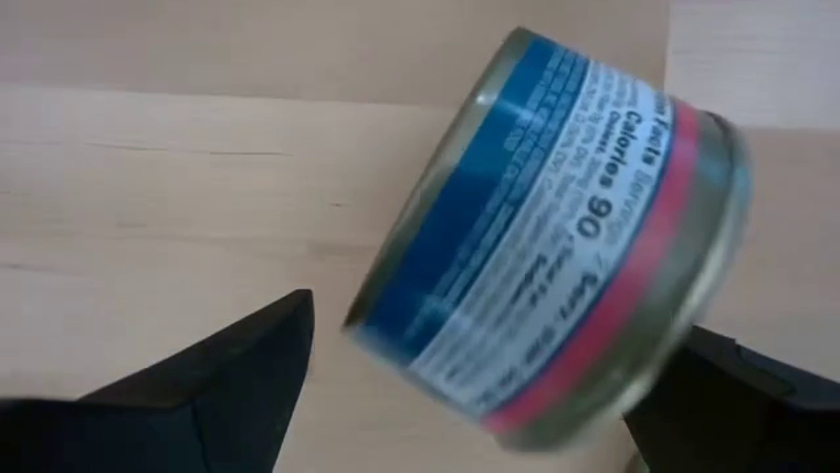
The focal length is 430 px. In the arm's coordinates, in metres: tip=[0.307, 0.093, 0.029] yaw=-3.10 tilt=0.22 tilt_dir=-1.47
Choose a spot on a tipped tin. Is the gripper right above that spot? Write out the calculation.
Tipped tin: at (551, 250)
Going straight down, the gripper lands at: (459, 309)
Gap right in the picture ≈ 0.010 m
Gap up in the picture ≈ 0.023 m
Picture right, in the arm's axes = (cos(yaw), sin(yaw)) = (cos(-3.10), sin(-3.10)) = (-0.999, -0.042)
Picture up, in the arm's axes = (-sin(yaw), cos(yaw)) = (0.042, -0.999)
Move = gap right × picture right + gap up × picture up = 0.010 × (-0.999, -0.042) + 0.023 × (0.042, -0.999) = (-0.009, -0.023) m
New position = tip + move = (0.307, 0.093) + (-0.009, -0.023) = (0.298, 0.070) m
Length of the move = √((-0.009)² + (-0.023)²) = 0.025 m
Lined up (within 0.02 m)? 0.025 ≥ 0.02, so no
